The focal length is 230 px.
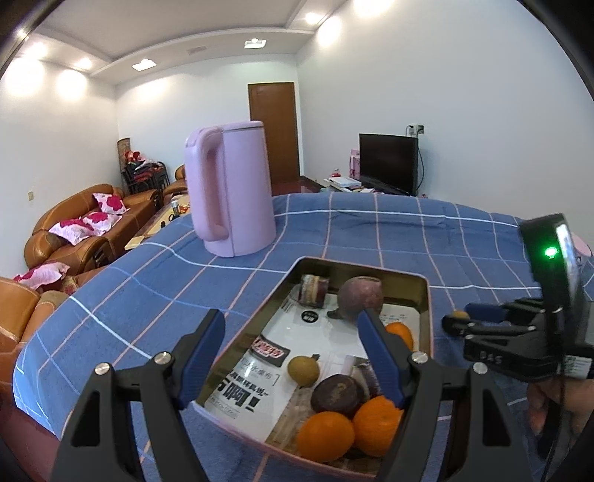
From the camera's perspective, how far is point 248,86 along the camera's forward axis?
10.725 ft

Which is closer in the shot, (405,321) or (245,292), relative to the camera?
(405,321)

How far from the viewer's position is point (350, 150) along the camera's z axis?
8.010 ft

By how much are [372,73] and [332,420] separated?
2.464 meters

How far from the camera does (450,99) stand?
94.2cm

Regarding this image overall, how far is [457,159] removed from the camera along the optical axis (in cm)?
108.5

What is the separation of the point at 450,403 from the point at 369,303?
0.125 meters

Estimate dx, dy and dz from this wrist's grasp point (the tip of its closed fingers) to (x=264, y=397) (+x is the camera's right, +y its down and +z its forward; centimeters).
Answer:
(-2.1, 8.1, 2.6)

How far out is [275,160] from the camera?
405.5cm

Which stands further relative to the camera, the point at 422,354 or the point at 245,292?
the point at 245,292

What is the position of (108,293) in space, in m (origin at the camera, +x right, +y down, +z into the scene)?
(-0.257, 0.056, 0.243)

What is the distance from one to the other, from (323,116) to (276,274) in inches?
130.64

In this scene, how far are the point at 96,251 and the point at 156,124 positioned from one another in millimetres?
3047

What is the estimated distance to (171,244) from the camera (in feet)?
1.206

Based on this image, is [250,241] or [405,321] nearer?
[405,321]

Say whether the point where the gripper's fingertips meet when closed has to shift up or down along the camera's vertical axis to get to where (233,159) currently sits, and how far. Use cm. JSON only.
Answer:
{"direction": "up", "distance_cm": 17.0}

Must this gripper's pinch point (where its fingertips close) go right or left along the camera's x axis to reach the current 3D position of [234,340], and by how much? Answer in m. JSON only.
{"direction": "left", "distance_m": 0.043}

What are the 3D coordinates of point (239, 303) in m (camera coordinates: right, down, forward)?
(-0.061, 0.059, 0.260)

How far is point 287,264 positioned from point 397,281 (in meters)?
0.162

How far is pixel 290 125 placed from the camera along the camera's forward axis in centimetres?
382.1

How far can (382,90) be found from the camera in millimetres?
1558

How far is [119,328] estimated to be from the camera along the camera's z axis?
0.679ft

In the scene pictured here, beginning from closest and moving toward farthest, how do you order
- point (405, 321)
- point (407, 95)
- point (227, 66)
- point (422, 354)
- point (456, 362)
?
point (422, 354) < point (456, 362) < point (405, 321) < point (407, 95) < point (227, 66)

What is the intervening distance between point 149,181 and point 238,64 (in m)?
2.669

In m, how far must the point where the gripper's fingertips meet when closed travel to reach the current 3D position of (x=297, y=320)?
0.108

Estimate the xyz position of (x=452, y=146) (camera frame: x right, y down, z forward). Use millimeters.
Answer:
(1072, -712, 1095)

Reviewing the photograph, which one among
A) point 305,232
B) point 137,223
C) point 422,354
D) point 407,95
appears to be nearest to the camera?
point 422,354
